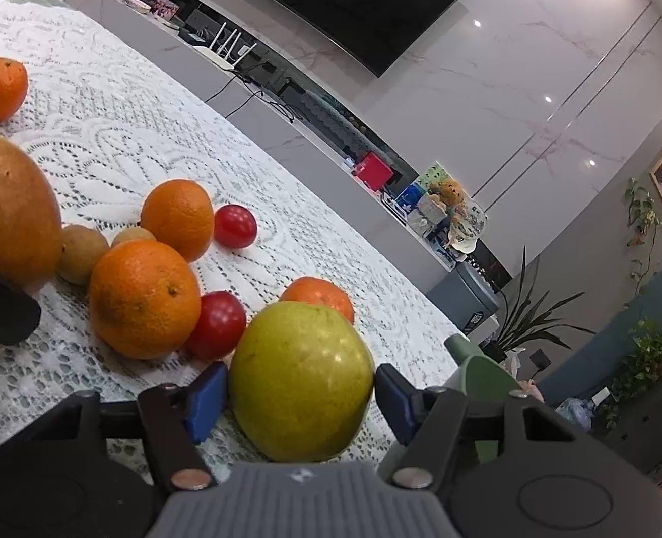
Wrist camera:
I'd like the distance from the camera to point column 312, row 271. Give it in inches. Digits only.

12.9

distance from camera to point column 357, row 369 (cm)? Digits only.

13.1

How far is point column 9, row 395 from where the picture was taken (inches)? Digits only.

3.4

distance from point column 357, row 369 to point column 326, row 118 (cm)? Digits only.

174.9

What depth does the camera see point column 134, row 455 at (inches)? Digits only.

4.2

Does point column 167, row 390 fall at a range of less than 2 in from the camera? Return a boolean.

false

